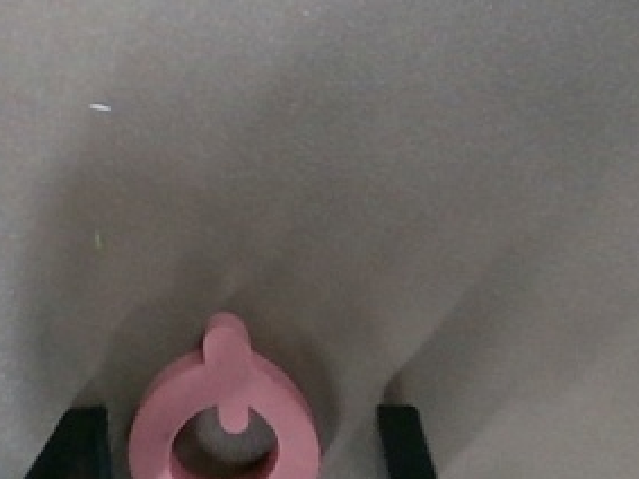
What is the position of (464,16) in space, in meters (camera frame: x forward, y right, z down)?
(0.142, 0.024, -0.037)

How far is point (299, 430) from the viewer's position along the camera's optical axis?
0.492 feet

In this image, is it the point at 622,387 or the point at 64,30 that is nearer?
the point at 64,30

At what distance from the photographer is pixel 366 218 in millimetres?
150

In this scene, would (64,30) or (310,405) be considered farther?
(310,405)

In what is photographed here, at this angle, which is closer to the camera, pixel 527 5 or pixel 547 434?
pixel 527 5

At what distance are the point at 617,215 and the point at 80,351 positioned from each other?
9.6cm

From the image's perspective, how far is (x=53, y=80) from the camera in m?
0.141

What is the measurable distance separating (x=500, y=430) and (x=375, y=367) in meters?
0.026

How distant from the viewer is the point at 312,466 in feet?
0.498

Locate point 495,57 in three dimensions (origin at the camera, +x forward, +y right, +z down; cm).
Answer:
(14.4, 2.9, -3.0)

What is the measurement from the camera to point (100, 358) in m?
0.154

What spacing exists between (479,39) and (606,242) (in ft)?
0.139

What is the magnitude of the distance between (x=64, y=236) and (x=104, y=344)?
0.020 metres

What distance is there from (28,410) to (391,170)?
7.6cm

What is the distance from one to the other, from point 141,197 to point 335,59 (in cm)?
4.0

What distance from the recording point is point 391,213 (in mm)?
151

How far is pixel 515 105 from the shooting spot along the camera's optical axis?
0.481 feet

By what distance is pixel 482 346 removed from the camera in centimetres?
15.8

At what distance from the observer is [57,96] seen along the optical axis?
0.464 feet

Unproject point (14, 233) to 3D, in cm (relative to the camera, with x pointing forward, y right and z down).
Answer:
(14.7, -5.2, -0.1)
